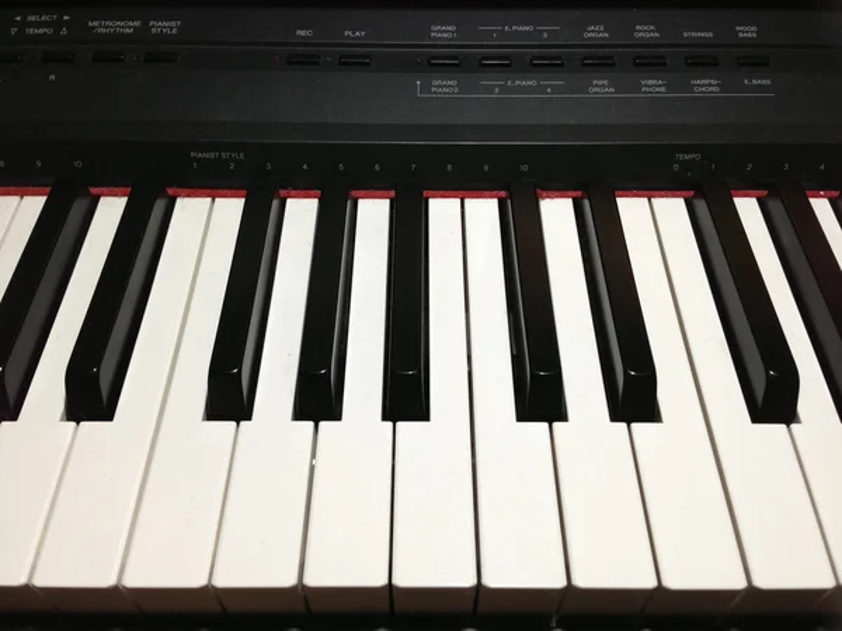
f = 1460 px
Prompt: How far into the scene is the black piano key located at (x=744, y=307), counting from the camera, in inches?
Response: 19.3

Prompt: how far away is the white piano key located at (x=591, y=449) from the camera in this shot
Give it in inches.
Response: 17.9

Prompt: distance from pixel (x=619, y=187) to the white piano key located at (x=591, y=449), in inches?
Response: 5.0

Prompt: How far is pixel (x=832, y=387) from me, looking through this camera, in inches?
Response: 18.9

